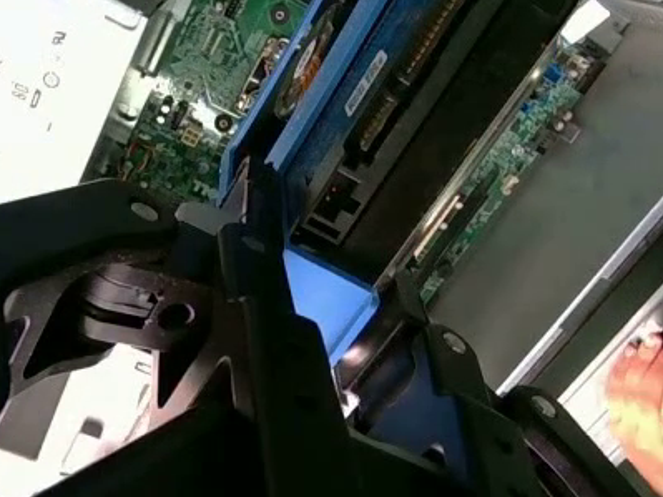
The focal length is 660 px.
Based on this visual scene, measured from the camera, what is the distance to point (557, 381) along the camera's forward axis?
0.34 meters

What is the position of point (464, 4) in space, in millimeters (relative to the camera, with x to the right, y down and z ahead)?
(24, -45, 124)

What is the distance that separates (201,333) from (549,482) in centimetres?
6.4

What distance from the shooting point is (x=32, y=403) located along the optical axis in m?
0.41

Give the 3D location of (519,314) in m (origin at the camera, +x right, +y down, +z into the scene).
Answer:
(0.108, 0.039, 0.388)

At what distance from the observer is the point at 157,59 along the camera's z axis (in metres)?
0.40

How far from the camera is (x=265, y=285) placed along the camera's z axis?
10.4 centimetres

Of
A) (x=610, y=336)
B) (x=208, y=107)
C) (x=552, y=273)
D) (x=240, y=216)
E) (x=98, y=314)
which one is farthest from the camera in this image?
(x=208, y=107)

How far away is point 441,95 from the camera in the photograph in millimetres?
129

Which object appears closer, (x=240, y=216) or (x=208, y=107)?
(x=240, y=216)

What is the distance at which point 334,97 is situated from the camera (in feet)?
0.48

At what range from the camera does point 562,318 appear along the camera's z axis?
33.0 cm

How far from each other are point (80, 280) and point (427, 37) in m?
0.08

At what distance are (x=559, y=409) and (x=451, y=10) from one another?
7.7cm

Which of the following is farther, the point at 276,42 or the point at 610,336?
the point at 276,42

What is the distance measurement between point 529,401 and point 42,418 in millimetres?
363

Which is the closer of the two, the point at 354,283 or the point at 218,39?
the point at 354,283

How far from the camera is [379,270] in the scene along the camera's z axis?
0.14 meters

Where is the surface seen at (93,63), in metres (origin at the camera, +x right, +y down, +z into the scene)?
(-0.096, -0.075, 0.261)

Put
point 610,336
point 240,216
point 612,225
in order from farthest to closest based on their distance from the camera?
1. point 612,225
2. point 610,336
3. point 240,216

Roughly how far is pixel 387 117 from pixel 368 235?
0.080 ft

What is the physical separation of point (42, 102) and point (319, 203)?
0.596 feet

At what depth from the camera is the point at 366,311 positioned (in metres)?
0.14
